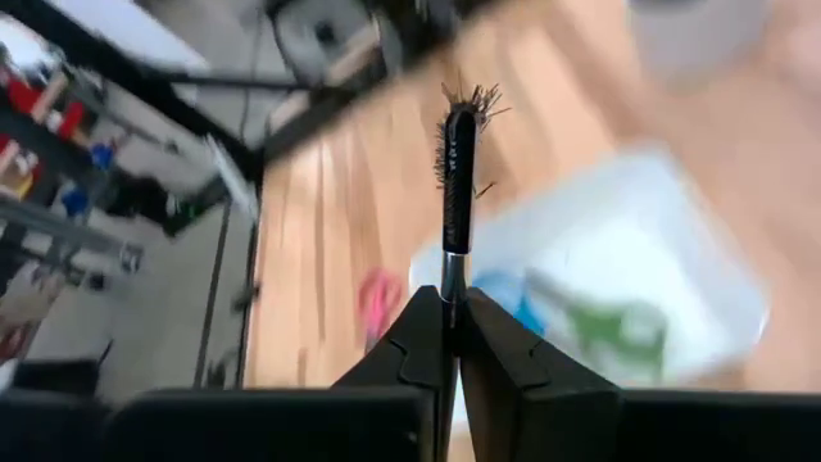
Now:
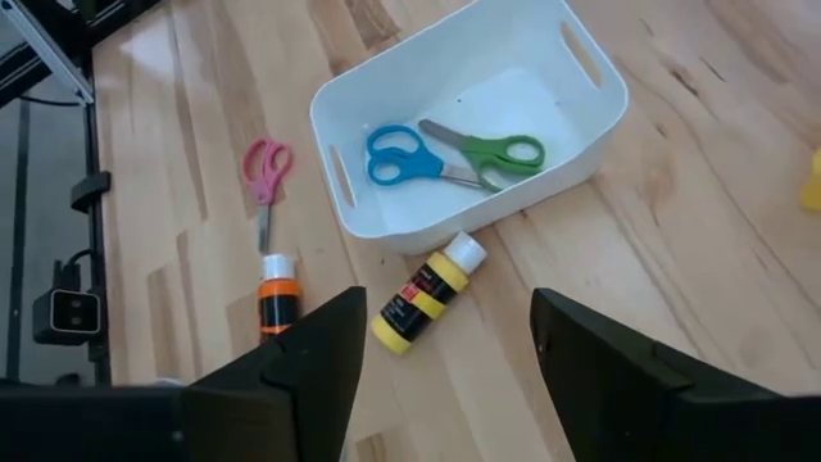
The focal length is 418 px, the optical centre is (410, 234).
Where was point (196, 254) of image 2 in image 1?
[311, 377]
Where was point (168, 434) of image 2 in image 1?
on the gripper
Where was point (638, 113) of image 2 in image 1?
[803, 296]
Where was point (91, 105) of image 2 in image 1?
[256, 226]
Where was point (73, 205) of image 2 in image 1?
[230, 310]
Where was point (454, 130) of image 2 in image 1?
[562, 289]
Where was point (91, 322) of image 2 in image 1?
hidden
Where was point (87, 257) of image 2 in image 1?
[233, 359]
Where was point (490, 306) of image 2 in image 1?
out of view
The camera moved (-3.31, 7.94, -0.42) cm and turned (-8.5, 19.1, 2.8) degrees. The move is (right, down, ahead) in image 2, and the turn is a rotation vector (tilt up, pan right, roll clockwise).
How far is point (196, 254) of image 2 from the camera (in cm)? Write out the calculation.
Match in image 1: (311, 377)
Lens distortion: small
Corrected for the turn = (311, 377) rotated by (8.5, -19.1, -2.8) degrees = (160, 334)
Disparity in y = 334 - 254 = 80 px
Pixels from centre = 334 - 234 = 100 px
Depth = (focal length * move down - pixels from centre * move ahead) / disparity = (418 * 7.94 - 100 * (-0.42)) / 80 = (3318.92 - (-42)) / 80 = 3360.92 / 80 = 42.0 cm
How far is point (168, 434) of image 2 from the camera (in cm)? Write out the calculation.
Match in image 1: it moves with the camera, so can't triangulate
Depth: about 3.5 cm
